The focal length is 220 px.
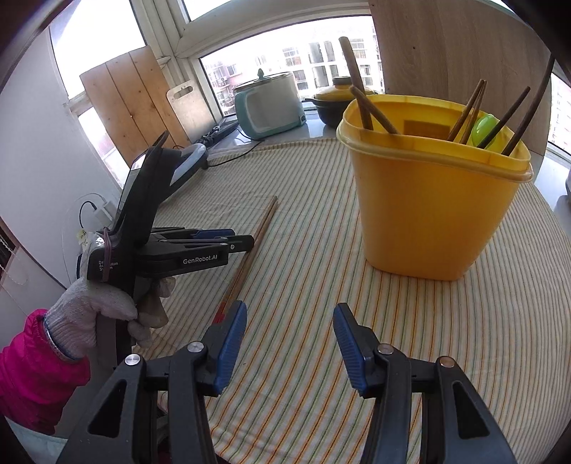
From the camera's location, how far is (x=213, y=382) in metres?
0.064

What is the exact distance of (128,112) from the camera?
41.6cm

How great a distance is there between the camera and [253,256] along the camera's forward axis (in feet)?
0.854

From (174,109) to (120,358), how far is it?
0.731 meters

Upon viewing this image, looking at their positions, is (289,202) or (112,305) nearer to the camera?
(112,305)

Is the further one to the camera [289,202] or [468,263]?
[289,202]

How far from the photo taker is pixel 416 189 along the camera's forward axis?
0.366 ft

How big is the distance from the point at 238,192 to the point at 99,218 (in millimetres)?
381

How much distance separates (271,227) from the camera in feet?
0.937

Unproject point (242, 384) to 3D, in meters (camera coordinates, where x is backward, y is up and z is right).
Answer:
(-0.167, -0.122, -0.040)

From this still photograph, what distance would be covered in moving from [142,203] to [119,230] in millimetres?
28

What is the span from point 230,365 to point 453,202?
0.491 ft

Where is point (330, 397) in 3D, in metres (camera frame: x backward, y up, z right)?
(-0.144, -0.120, 0.035)

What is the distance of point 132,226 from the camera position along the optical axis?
13.6cm

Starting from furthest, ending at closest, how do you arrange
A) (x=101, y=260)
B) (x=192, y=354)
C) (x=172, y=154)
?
(x=172, y=154) → (x=101, y=260) → (x=192, y=354)

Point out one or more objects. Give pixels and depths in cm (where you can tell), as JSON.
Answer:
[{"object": "green utensil", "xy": [483, 129]}, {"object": "yellow holder", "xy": [429, 210], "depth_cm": 11.9}]

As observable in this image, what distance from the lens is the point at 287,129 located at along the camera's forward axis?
1.684 feet

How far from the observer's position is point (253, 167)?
40.7 centimetres
